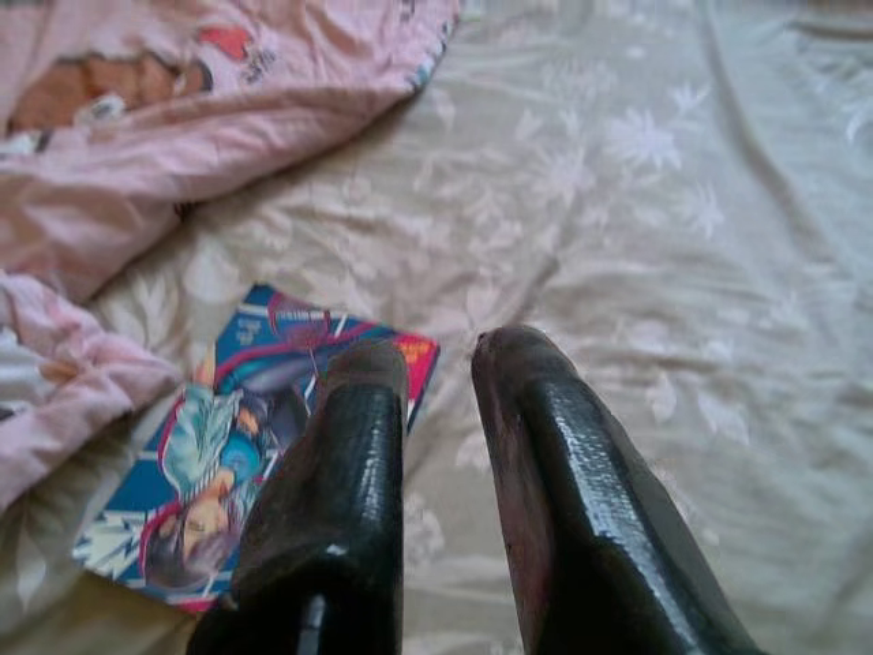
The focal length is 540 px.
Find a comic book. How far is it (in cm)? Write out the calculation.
Position in the image: (246, 449)
Opposite edges: (162, 598), (359, 318)
Apparent size = √((359 - 162)² + (598 - 318)²) = 342 px
Real size ≈ 20.7 cm
Distance = focal length · real size / apparent size = 540 · 20.7 / 342 = 32.7 cm
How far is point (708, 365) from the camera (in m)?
0.389
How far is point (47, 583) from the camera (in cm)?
30.2
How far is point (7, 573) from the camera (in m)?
0.305
